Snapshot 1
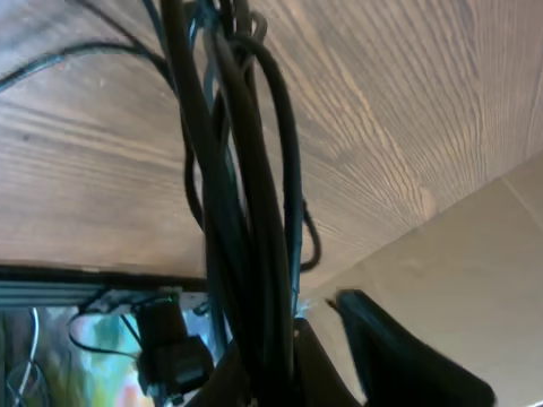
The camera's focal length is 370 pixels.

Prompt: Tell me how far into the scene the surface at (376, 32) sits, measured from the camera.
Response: 12.0 inches.

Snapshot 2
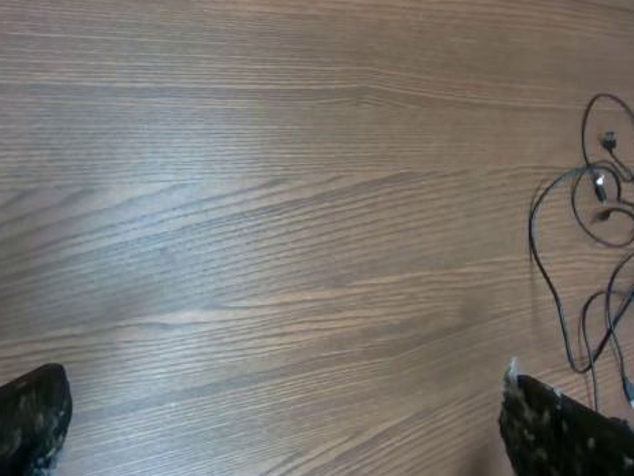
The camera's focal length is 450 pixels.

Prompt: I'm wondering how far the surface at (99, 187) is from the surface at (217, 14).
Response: 8.3 inches.

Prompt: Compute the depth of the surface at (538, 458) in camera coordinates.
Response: 3.4 inches.

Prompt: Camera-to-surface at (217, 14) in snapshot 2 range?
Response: 17.3 inches.

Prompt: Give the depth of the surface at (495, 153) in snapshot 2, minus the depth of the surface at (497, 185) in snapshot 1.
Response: -8.5 inches.

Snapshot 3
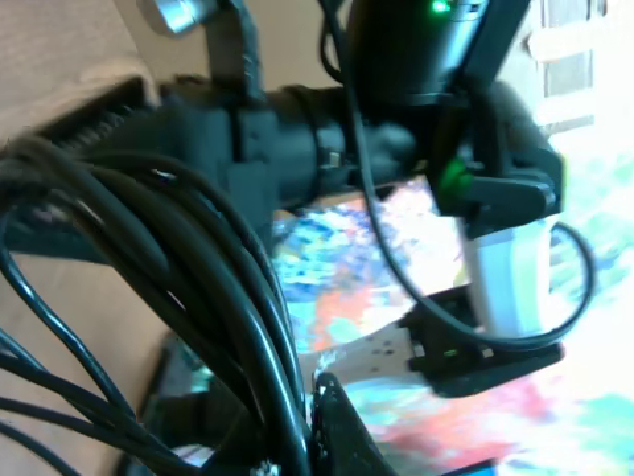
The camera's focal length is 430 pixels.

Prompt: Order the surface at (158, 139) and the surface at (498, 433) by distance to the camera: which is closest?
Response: The surface at (158, 139).

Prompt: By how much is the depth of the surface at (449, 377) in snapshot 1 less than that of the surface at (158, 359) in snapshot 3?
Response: 18.2 inches.

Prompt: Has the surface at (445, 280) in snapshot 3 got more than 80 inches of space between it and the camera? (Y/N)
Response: N.

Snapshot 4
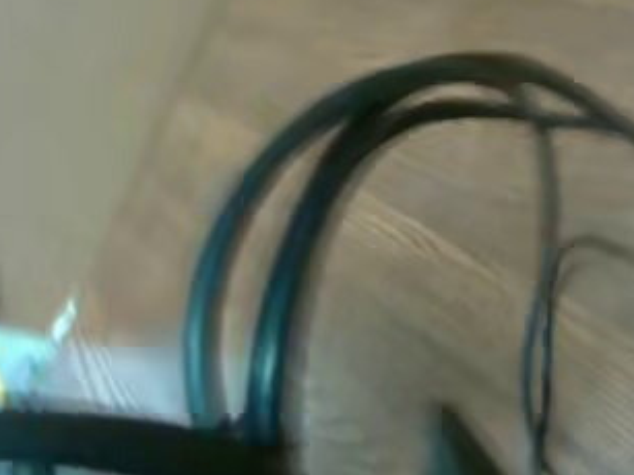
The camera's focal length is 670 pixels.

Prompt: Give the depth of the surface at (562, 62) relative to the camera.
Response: 19.2 inches.

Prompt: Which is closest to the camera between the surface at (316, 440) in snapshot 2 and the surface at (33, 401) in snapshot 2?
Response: The surface at (33, 401) in snapshot 2.

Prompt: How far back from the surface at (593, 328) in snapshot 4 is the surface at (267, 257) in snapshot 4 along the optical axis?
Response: 9.7 inches.

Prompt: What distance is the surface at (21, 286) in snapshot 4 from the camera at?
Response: 35.2 inches.

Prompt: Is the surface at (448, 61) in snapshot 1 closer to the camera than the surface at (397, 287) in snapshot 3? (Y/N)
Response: Y.

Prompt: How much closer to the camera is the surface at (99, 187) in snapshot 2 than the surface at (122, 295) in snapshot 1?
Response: 3.8 inches.

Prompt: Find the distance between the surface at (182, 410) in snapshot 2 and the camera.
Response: 16.0 inches.

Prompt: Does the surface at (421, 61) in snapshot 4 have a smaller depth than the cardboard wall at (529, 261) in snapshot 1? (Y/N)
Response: Y.

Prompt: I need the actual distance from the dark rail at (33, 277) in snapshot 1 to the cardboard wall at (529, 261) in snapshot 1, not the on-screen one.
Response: 34.9 inches.

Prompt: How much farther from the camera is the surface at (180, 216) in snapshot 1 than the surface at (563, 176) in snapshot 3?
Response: 7.3 inches.

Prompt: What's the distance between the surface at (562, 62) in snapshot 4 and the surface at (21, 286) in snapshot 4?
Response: 28.4 inches.

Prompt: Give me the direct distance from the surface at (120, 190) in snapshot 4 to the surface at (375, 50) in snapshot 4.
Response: 17.2 inches.

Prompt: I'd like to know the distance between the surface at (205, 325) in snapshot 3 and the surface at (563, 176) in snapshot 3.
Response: 9.1 inches.

